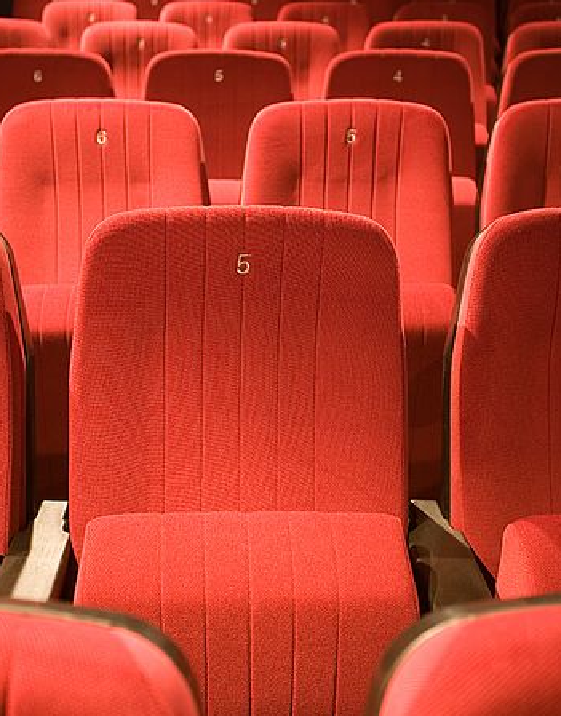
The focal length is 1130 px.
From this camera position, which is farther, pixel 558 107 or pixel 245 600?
pixel 558 107

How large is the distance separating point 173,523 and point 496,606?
0.49 m

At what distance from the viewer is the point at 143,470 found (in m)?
1.00

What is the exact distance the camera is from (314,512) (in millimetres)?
981

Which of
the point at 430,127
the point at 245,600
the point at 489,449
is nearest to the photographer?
the point at 245,600

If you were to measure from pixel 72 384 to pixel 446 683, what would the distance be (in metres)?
0.59

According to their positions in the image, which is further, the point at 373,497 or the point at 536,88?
the point at 536,88

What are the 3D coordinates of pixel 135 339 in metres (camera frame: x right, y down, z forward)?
(-0.13, -0.02, 0.99)

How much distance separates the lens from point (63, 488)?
1299 millimetres

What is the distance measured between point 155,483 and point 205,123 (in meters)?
1.22

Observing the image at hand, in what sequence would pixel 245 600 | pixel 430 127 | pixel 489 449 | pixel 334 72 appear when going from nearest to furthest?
pixel 245 600 < pixel 489 449 < pixel 430 127 < pixel 334 72

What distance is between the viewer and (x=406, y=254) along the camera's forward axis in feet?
5.09

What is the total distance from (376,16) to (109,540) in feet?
11.2

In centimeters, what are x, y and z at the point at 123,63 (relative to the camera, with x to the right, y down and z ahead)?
(-37, -70, 268)

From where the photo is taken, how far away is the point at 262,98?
2.08 metres

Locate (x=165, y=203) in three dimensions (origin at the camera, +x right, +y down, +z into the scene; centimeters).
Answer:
(-16, -21, 157)

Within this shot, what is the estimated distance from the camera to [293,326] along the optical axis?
1.01m

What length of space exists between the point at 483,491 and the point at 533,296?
0.18 metres

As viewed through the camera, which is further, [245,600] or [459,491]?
[459,491]

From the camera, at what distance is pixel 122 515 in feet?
3.15

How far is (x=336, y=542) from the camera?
0.91 m

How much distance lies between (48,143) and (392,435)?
0.76 metres

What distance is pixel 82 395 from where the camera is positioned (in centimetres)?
98
